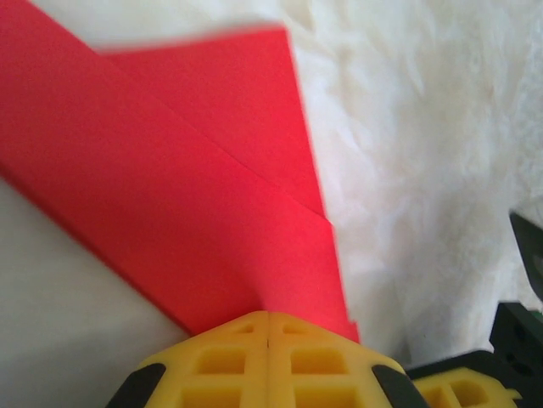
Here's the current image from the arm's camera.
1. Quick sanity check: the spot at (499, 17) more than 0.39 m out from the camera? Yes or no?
No
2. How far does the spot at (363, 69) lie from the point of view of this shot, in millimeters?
Approx. 115 mm
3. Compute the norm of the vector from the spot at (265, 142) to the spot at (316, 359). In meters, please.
Approx. 0.054 m
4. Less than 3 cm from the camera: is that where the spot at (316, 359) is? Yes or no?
No
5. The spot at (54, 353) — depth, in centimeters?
Approx. 6.3 cm
